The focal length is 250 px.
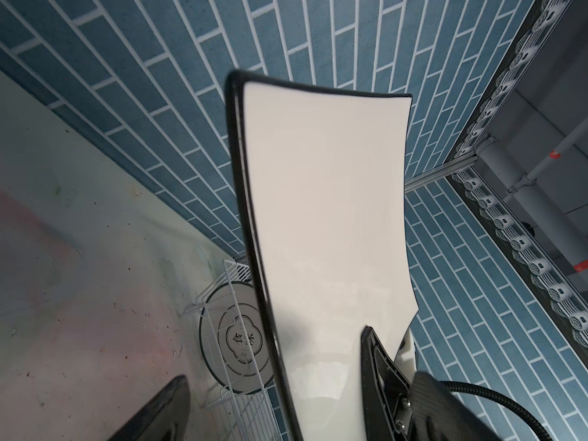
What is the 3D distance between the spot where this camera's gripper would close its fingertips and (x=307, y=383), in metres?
0.025

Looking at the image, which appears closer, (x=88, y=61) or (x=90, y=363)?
(x=90, y=363)

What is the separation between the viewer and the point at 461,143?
833mm

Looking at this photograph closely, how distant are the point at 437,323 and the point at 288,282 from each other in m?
0.807

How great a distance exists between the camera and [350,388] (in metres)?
0.142

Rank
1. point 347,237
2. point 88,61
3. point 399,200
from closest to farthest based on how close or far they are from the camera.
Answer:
point 347,237
point 399,200
point 88,61

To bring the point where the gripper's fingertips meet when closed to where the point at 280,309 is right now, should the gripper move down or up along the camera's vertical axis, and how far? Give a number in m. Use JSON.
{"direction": "up", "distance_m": 0.025}

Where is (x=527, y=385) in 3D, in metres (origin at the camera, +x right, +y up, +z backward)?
(0.630, -0.411, -0.616)

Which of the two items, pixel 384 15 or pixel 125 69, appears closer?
pixel 125 69

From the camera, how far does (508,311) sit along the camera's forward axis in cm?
69.4

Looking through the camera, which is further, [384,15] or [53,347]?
[384,15]

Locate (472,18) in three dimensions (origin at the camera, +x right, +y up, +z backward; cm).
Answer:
(33.5, 35.0, -48.7)

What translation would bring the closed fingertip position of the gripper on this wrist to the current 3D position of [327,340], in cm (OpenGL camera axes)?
(1.6, -0.1, -3.6)

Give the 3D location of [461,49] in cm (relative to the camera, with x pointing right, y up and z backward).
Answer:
(34.5, 32.8, -53.1)

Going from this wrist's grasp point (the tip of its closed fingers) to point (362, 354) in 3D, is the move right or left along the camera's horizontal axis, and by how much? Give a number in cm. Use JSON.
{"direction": "right", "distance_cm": 4.3}

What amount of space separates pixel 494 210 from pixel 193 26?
37.84 inches

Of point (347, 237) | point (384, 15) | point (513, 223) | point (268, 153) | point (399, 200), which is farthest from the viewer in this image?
point (513, 223)

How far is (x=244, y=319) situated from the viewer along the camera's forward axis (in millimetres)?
427

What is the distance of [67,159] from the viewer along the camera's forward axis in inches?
13.53

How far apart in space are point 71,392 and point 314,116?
0.315 metres

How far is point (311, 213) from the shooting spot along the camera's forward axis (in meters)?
0.112

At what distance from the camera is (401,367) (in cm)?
22.3

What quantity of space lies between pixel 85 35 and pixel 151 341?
0.378 metres

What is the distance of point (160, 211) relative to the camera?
514 millimetres

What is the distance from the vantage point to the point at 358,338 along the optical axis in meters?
0.155

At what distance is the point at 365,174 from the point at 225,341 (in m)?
0.406

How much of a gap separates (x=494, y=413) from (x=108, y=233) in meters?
0.950
